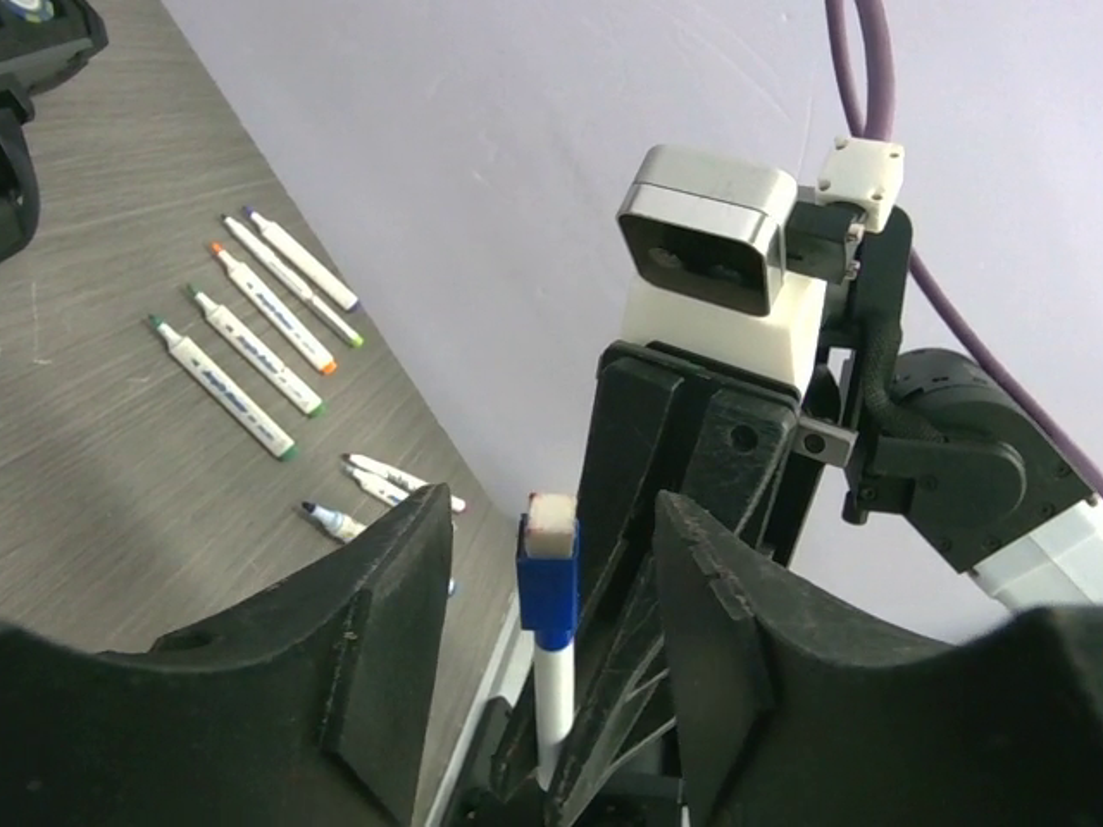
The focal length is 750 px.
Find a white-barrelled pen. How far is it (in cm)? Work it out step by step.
Position in the image: (185, 352)
Endpoints: (150, 316), (291, 457)
Apparent span = √((291 − 150)² + (457 − 316)²) = 199 px
Real span ≈ 11.2 cm
Depth = focal length × real span / apparent span = 750 × 11.2 / 199 = 42.2 cm
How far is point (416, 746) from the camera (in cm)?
11.7
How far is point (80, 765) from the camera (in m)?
0.041
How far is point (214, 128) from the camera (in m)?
0.536
